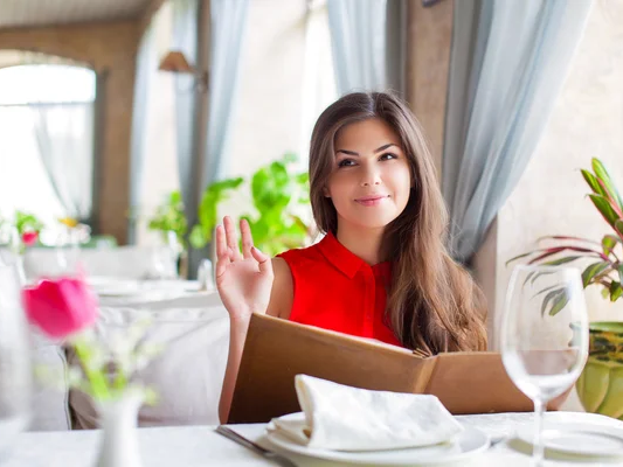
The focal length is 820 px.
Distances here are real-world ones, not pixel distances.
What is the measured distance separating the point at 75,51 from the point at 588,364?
922 cm

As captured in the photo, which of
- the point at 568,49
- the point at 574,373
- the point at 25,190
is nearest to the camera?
the point at 574,373

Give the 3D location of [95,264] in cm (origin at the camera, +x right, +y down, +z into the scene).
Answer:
(-125, 18, 476)

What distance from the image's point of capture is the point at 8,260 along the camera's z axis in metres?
2.58

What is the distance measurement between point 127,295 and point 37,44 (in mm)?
8298

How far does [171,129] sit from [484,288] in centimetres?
662

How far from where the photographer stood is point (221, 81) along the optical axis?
611 centimetres

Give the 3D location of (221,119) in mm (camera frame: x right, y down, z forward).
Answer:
(-674, -854, 6128)

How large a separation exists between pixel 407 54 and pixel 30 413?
10.2ft

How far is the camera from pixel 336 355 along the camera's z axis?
108cm

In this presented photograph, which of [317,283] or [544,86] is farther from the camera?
[544,86]

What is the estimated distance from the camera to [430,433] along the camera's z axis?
0.91 m

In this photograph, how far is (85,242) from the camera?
8113 millimetres

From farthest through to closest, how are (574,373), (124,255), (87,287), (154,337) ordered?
(124,255)
(154,337)
(574,373)
(87,287)

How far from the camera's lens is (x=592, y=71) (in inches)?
119

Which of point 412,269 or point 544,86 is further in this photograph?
point 544,86

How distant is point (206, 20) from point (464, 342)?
612 cm

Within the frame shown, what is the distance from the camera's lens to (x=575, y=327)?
81cm

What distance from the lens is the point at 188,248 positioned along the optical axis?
6684 mm

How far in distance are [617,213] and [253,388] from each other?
190 cm

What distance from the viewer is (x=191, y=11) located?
7.61 m

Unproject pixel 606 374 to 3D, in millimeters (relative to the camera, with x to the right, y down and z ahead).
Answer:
(889, 425, 2450)

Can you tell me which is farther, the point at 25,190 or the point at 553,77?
the point at 25,190
